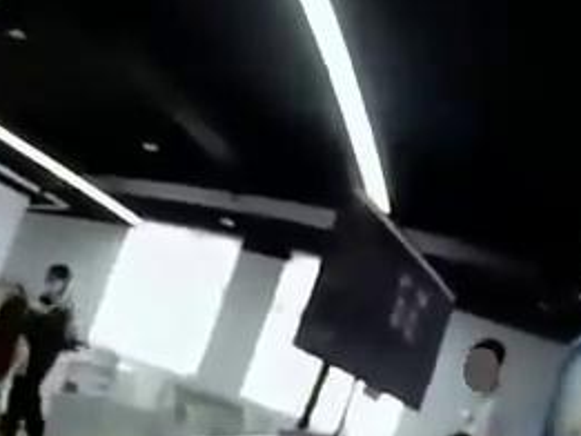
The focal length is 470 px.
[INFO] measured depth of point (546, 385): 3.83m
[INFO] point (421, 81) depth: 2.46m
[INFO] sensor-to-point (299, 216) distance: 4.48m
